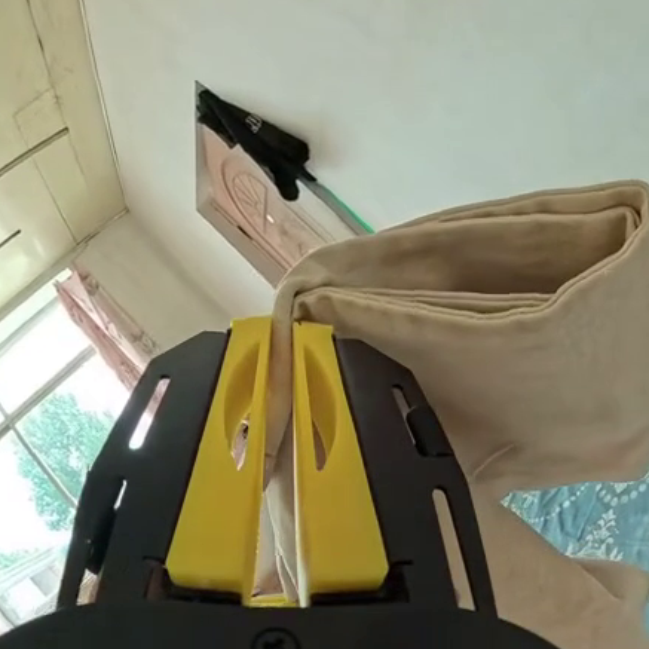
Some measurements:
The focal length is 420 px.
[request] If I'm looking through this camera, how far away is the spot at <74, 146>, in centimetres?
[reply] Around 215.9 cm.
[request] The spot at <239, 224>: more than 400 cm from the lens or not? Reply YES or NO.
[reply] NO.
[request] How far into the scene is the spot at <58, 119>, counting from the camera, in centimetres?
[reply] Close to 190.0 cm.
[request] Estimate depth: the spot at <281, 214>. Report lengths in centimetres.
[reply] 186.1 cm.
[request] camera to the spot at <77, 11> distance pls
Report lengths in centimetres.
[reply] The spot at <77, 11> sits about 145.7 cm away.
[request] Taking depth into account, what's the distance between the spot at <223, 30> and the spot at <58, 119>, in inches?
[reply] Close to 54.0 in.
